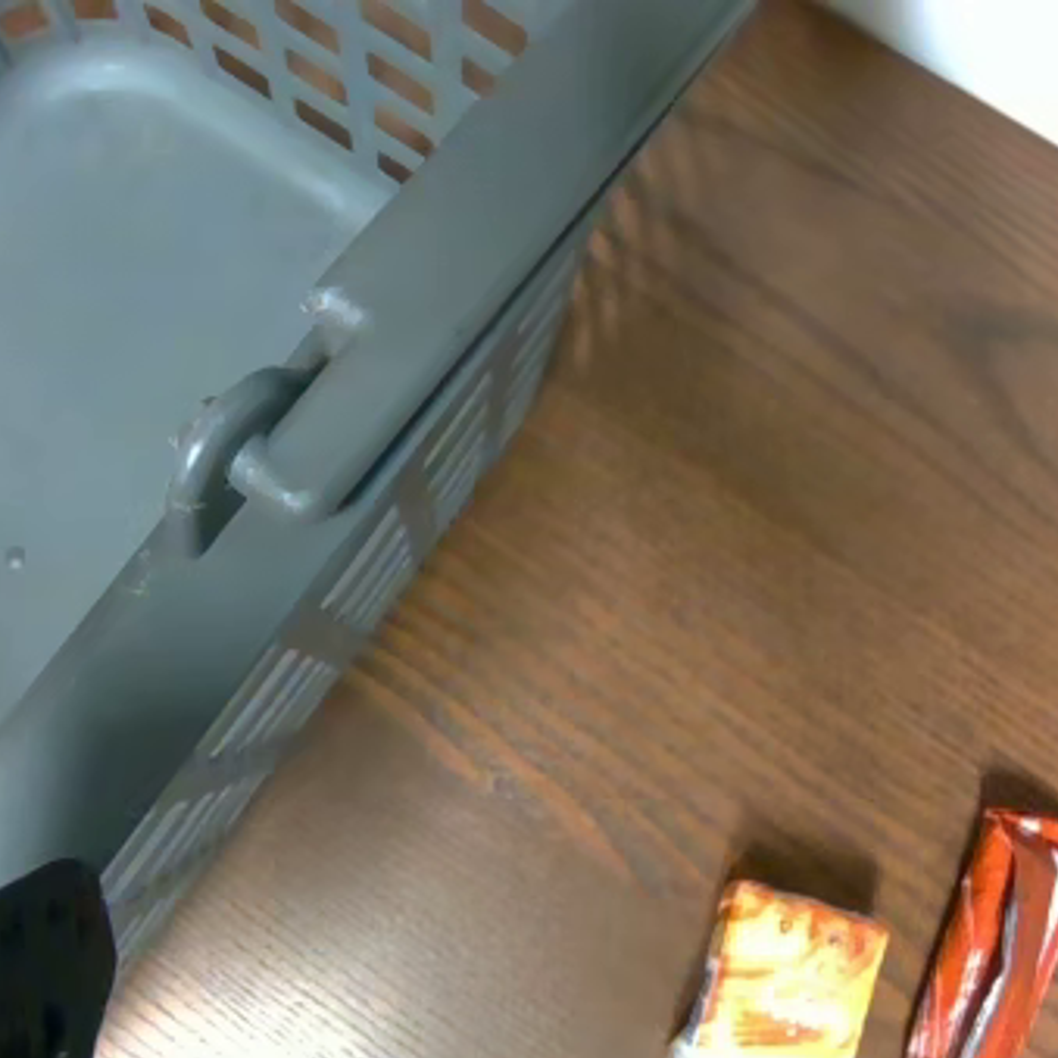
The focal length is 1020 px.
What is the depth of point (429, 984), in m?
0.349
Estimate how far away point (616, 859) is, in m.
0.360
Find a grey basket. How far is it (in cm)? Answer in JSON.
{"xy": [70, 291], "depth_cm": 34.0}
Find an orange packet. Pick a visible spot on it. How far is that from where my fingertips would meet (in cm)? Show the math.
Where the fingertips would meet: at (572, 922), depth ~ 9.5 cm
Orange packet: at (766, 1050), depth ~ 32.1 cm
Forward = object depth - fingertip depth = 32.1 - 9.5 = 22.6 cm
Right of the fingertips ~ 5.9 cm
Down from the fingertips ~ 12.1 cm
Distance = sqrt(forward**2 + right**2 + down**2) = sqrt(22.6**2 + 5.9**2 + 12.1**2) = 26.3 cm
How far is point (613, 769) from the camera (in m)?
0.366
